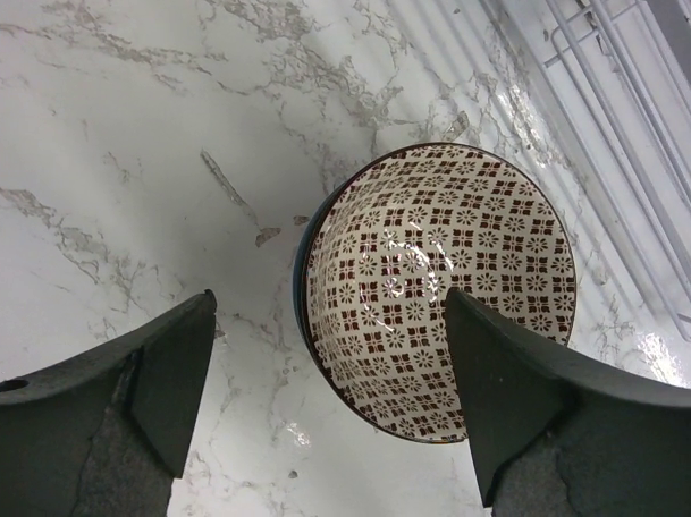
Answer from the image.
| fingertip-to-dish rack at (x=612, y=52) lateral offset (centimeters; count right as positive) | 17.9 |
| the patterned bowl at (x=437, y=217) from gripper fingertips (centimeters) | 9.0 |
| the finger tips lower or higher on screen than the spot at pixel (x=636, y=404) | higher |
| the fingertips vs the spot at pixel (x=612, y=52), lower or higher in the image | lower |
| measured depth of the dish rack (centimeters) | 28.1 |
